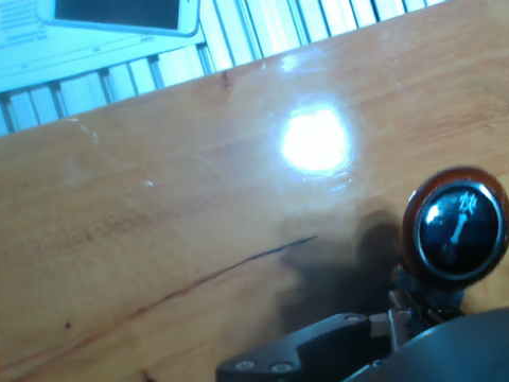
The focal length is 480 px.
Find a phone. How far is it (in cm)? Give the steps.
Position in the image: (138, 16)
Edge pixels: (39, 18), (197, 18)
Size in pixels = 197 - 39 = 158 px
Real size ≈ 13.7 cm
Distance = focal length × real size / size in pixels = 480 × 13.7 / 158 = 41.6 cm
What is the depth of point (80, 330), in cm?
42.8
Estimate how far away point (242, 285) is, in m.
0.433
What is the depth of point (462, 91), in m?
0.439
